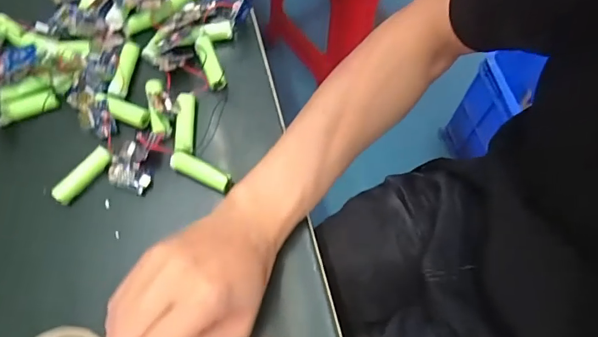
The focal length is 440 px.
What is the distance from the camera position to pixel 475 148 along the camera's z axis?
3.522 ft

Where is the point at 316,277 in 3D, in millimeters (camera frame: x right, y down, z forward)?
(13, 81, 324)

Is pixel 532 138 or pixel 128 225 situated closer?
pixel 128 225

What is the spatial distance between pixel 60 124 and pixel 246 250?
0.716 ft

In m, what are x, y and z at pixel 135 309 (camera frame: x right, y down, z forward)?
(-0.087, 0.075, 0.231)

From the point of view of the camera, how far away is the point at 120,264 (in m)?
0.330

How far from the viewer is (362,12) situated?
989mm

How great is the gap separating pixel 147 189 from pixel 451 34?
269 millimetres

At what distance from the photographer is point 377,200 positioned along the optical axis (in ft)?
1.699

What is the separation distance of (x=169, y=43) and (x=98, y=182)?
130mm

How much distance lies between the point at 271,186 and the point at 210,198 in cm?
6.7

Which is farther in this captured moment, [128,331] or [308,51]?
[308,51]

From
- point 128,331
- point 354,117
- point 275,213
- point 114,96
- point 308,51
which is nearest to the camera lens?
point 128,331

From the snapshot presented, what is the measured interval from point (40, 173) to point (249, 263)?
8.20 inches

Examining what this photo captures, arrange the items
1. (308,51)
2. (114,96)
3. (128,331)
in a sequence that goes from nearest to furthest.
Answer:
(128,331) → (114,96) → (308,51)

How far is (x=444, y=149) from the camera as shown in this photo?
1.302 metres

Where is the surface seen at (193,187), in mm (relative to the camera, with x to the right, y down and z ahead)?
(-84, 15, 349)

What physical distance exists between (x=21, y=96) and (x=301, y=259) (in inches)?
10.54

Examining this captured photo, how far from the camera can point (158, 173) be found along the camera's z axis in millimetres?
349

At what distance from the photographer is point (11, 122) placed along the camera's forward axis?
36.4 centimetres

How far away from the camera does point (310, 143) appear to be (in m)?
0.324

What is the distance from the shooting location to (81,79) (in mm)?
369

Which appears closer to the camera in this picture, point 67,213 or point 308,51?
point 67,213
